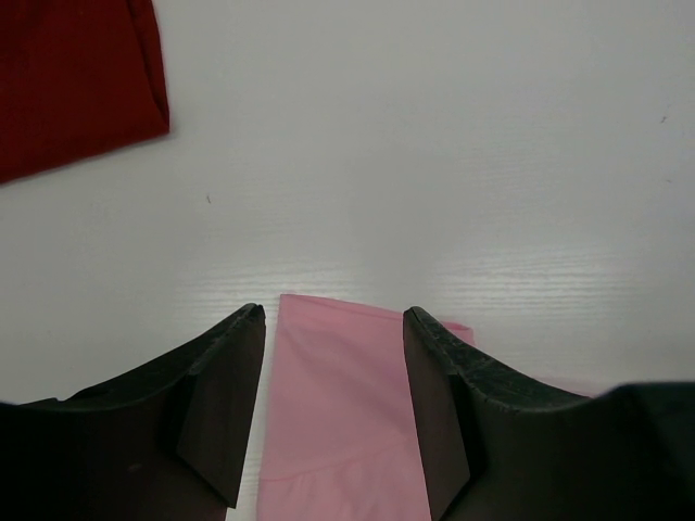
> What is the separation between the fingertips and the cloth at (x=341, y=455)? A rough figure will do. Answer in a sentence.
From the fingertips, the distance to the cloth at (x=341, y=455) comes to 189 mm.
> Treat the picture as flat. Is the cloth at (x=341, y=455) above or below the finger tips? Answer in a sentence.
The cloth at (x=341, y=455) appears below the finger tips in the picture.
